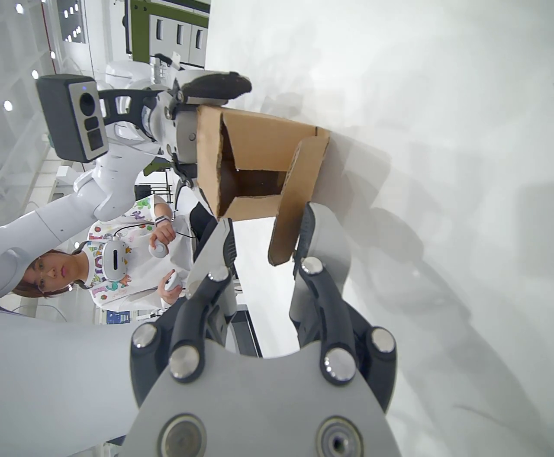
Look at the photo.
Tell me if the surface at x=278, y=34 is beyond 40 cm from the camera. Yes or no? No
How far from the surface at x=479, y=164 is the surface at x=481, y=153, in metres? Approximately 0.004 m
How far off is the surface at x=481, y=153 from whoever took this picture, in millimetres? Approximately 80 mm
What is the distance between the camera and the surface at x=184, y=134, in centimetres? Approximately 21.0 cm
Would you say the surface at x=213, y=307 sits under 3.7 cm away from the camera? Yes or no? No
